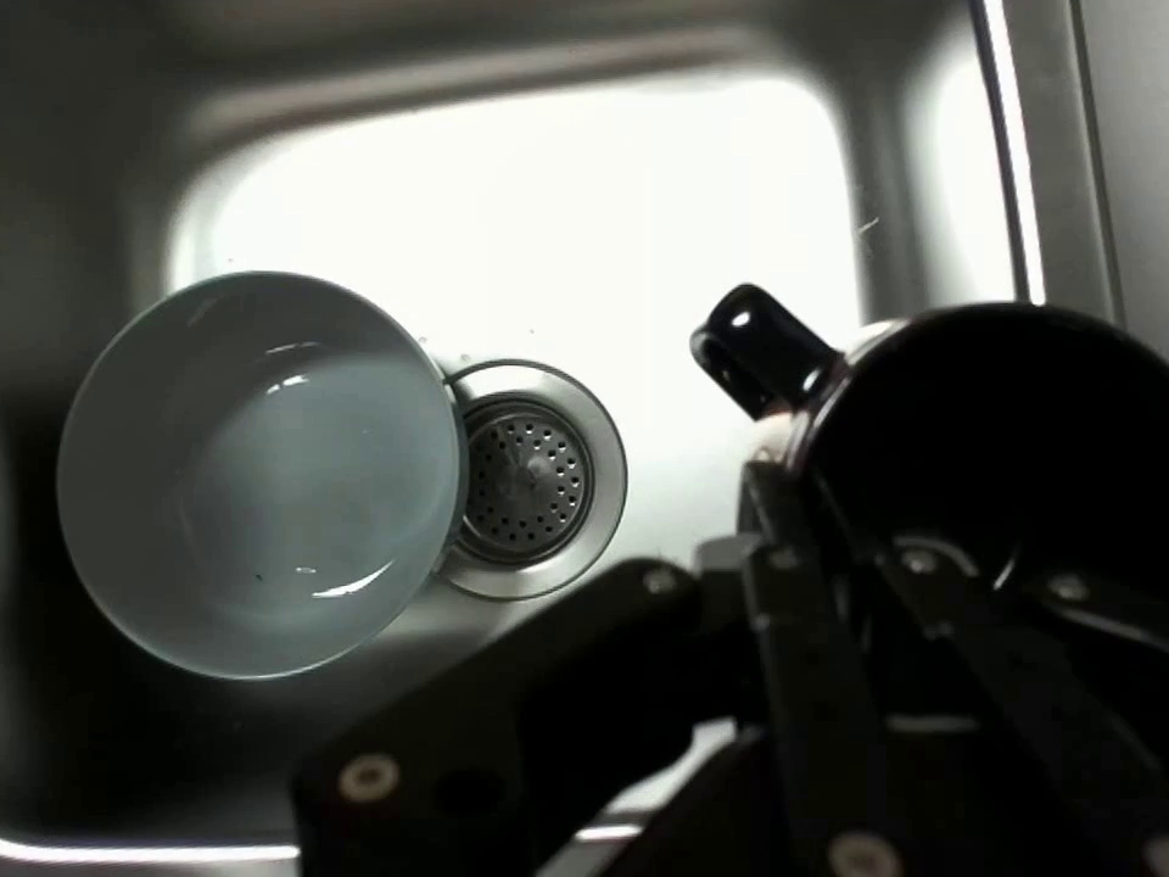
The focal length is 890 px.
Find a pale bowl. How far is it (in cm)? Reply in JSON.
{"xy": [262, 487], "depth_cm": 45.3}
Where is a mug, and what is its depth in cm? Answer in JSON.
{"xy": [1033, 452], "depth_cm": 19.4}
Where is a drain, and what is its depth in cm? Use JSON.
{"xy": [525, 479], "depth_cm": 44.5}
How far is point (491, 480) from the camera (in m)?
0.447
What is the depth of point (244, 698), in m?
0.441
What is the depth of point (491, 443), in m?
0.448
